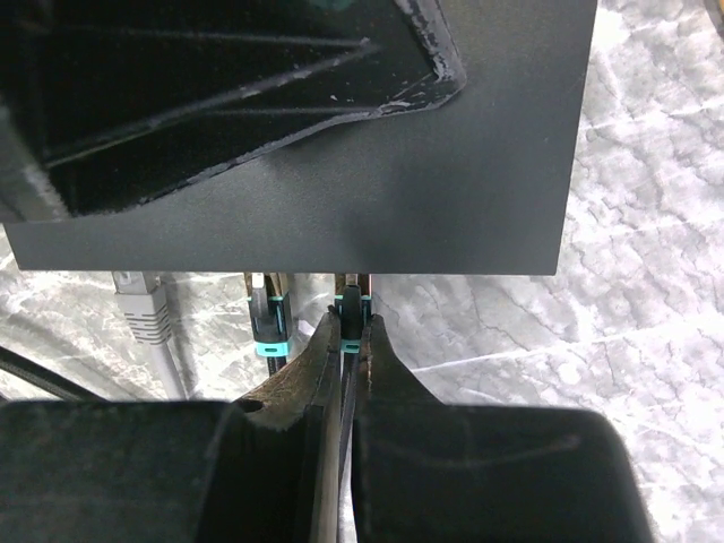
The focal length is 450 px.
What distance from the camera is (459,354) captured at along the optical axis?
0.164 m

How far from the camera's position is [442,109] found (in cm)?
10.7

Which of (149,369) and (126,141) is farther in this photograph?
(149,369)

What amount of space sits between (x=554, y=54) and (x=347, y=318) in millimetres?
88

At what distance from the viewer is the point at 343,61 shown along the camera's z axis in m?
0.070

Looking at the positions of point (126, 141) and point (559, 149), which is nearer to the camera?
point (126, 141)

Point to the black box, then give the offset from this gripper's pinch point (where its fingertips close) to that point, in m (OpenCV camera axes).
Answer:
(475, 192), offset (0.032, -0.038, -0.034)

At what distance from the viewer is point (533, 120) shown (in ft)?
0.349

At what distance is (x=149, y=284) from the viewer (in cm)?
15.3

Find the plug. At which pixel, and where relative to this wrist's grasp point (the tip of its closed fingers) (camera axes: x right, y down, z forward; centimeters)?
[353,303], offset (0.0, -0.8, -1.2)

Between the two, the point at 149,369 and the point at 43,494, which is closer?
the point at 43,494

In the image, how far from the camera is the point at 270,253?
12.5 cm

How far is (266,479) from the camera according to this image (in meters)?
0.047

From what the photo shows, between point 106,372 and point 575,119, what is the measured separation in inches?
7.47

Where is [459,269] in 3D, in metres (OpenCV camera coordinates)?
(0.025, 0.000, 0.125)

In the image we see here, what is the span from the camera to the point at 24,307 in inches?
6.69

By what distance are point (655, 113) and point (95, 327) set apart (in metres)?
0.205

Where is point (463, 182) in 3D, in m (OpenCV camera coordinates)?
(0.024, -0.022, 0.114)

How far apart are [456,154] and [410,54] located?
0.042 meters
